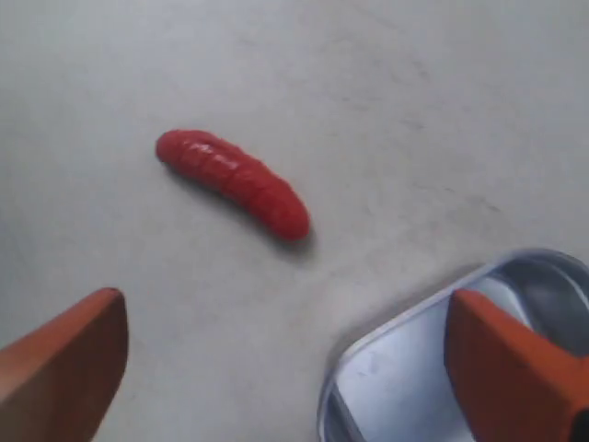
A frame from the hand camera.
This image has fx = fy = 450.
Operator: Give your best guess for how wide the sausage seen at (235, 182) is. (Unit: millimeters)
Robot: about 26 millimeters
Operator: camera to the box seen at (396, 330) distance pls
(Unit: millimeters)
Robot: about 257 millimeters
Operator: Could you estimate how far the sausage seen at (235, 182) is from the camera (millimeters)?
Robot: about 237 millimeters
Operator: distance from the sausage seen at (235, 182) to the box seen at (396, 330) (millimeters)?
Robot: about 123 millimeters
